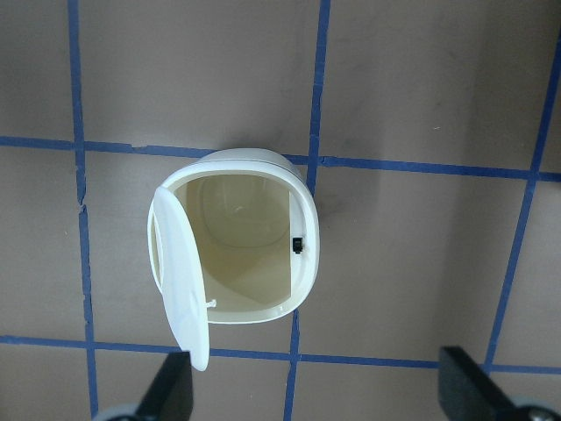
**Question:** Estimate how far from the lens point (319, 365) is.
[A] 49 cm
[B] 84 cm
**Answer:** [A] 49 cm

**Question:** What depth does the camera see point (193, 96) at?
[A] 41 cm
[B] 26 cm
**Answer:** [A] 41 cm

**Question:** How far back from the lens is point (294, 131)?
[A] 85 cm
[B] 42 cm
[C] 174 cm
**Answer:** [B] 42 cm

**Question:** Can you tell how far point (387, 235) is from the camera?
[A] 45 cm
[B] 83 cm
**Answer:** [A] 45 cm

